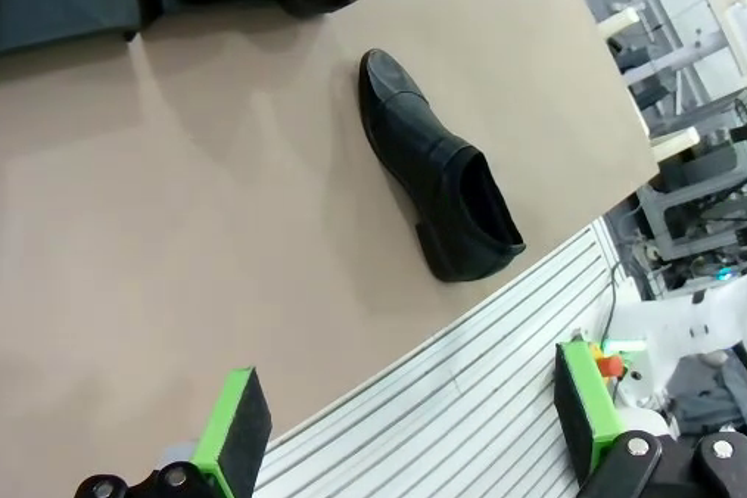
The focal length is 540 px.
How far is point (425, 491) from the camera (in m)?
0.656
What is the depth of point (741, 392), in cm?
226.3
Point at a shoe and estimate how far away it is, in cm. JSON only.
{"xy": [467, 235], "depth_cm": 51.6}
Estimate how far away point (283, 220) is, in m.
0.487
